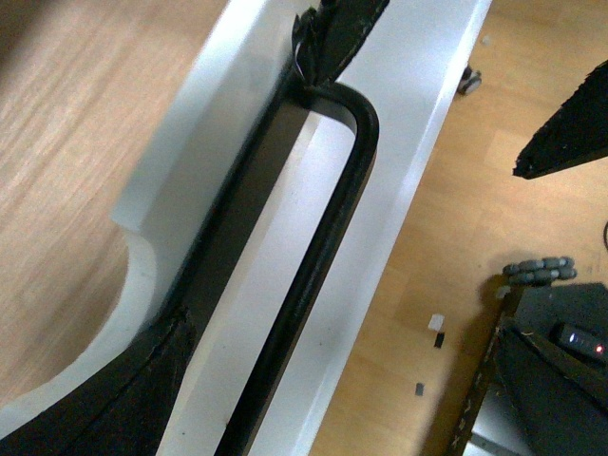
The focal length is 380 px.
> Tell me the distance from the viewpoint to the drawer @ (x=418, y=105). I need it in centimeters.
29.0
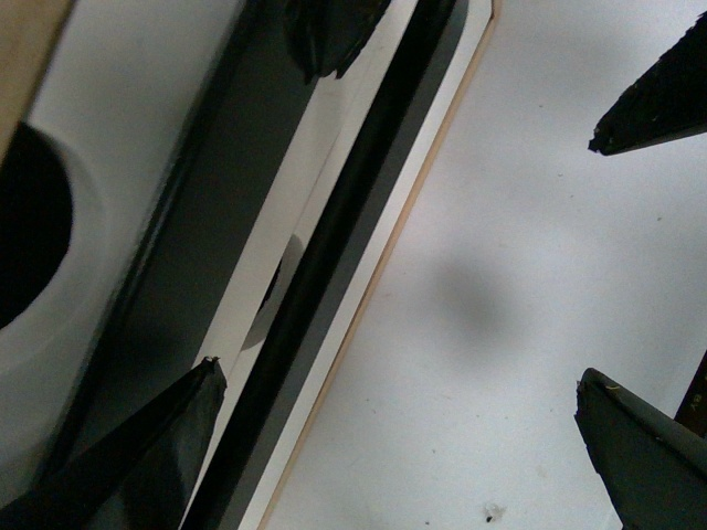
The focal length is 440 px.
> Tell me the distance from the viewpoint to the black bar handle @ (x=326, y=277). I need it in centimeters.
8.0
